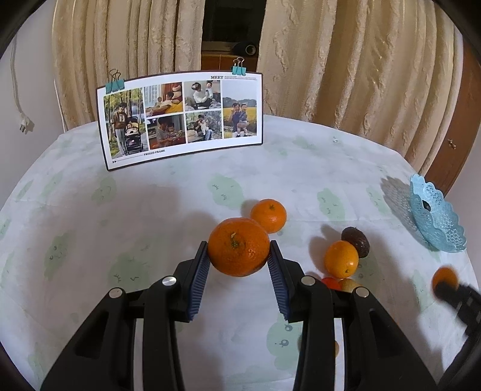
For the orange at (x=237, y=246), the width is 37 millimeters.
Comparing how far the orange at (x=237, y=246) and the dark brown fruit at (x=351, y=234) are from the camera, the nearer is the orange.
